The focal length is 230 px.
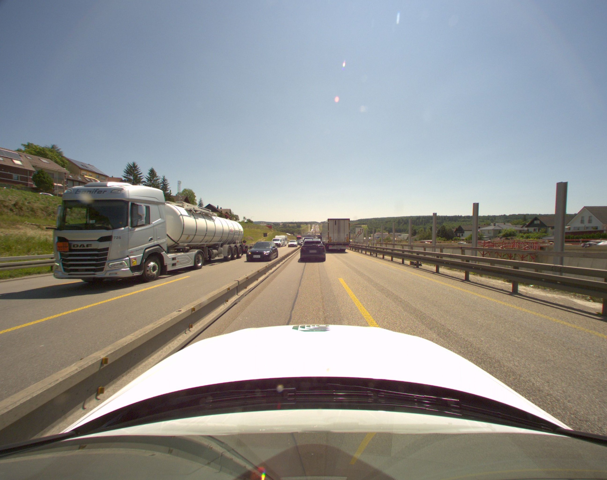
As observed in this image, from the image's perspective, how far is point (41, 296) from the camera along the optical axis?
255 inches

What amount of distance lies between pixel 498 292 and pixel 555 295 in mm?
1249

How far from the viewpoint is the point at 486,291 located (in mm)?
6492

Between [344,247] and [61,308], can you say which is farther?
[344,247]

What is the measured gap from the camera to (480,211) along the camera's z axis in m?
14.7

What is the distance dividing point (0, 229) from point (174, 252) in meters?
32.8

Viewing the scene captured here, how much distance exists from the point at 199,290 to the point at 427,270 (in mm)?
10037

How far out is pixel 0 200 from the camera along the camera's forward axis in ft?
102

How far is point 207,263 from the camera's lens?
520 inches

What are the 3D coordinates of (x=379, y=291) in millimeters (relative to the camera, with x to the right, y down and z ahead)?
(2103, 1523, 6677)

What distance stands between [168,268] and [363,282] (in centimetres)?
797

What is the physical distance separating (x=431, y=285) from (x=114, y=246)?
10.9m

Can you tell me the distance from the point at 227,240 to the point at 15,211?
37.8 meters

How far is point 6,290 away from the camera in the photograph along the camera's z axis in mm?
7495

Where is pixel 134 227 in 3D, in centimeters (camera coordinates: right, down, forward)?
(-628, -39, 825)

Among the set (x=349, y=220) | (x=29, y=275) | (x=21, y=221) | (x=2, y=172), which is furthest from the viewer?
(x=2, y=172)

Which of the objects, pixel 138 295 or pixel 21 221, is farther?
pixel 21 221

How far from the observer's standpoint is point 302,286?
7.32 metres

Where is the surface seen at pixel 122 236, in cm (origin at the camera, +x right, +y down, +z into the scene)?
(-656, -8, 804)

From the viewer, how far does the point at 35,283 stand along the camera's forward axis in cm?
870

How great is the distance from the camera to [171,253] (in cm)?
994

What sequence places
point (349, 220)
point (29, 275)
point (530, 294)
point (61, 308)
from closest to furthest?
1. point (61, 308)
2. point (530, 294)
3. point (29, 275)
4. point (349, 220)

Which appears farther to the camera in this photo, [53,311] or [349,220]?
[349,220]
